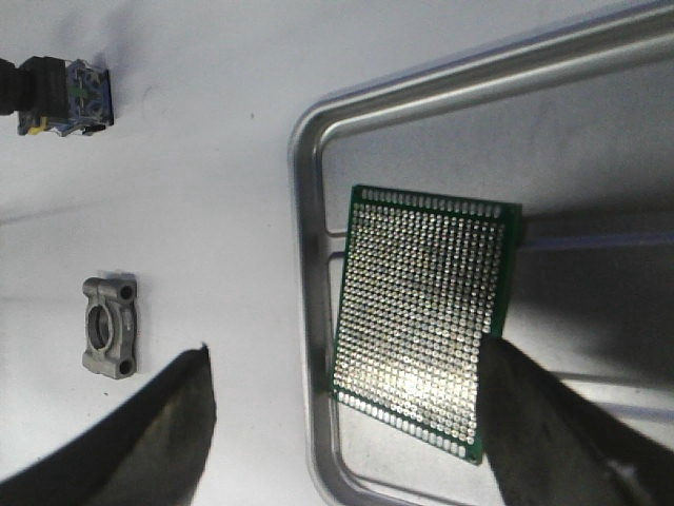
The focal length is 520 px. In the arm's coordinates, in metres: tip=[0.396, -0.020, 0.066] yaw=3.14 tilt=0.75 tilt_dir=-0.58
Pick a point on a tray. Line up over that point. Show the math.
Tray: pixel (553, 123)
Going straight down, the gripper lands at: (459, 344)
Gap right in the image ~ 0.030 m
Gap up in the image ~ 0.063 m
Image right, in the arm's axes = (cos(yaw), sin(yaw)) = (cos(3.14), sin(3.14)) = (-1.000, 0.002)
Image up, in the arm's axes = (-sin(yaw), cos(yaw)) = (-0.002, -1.000)
Move = gap right * image right + gap up * image up = 0.030 * (-1.000, 0.002) + 0.063 * (-0.002, -1.000) = (-0.030, -0.063) m
Target = tip + move = (0.396, -0.020) + (-0.030, -0.063) = (0.366, -0.083) m
Length of the move = sqrt((-0.030)**2 + (-0.063)**2) = 0.070 m
Lined up to begin with (within 0.02 m)? 0.070 >= 0.02, so no
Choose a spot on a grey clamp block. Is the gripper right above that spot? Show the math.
Grey clamp block: pixel (111, 310)
Going straight down, the gripper lands at: (459, 344)
Gap right in the image ~ -0.199 m
Gap up in the image ~ 0.002 m
Image right, in the arm's axes = (cos(yaw), sin(yaw)) = (cos(3.14), sin(3.14)) = (-1.000, 0.002)
Image up, in the arm's axes = (-sin(yaw), cos(yaw)) = (-0.002, -1.000)
Move = gap right * image right + gap up * image up = -0.199 * (-1.000, 0.002) + 0.002 * (-0.002, -1.000) = (0.199, -0.002) m
Target = tip + move = (0.396, -0.020) + (0.199, -0.002) = (0.595, -0.022) m
Length of the move = sqrt(0.199**2 + (-0.002)**2) = 0.199 m
Lined up (within 0.02 m)? 0.199 >= 0.02, so no
